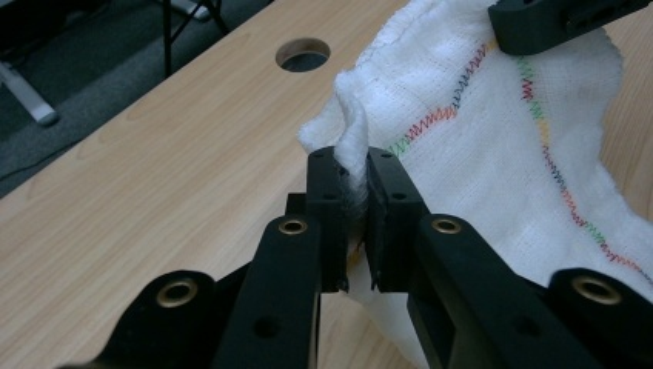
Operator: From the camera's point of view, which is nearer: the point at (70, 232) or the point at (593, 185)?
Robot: The point at (593, 185).
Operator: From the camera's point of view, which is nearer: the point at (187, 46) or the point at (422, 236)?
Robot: The point at (422, 236).
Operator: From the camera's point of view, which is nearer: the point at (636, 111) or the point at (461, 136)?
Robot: The point at (461, 136).
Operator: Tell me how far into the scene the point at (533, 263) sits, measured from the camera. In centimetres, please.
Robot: 13.6 centimeters.
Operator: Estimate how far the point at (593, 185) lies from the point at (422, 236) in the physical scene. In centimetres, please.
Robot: 14.5 centimeters.
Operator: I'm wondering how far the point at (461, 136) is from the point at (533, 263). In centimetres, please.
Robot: 6.5 centimeters.
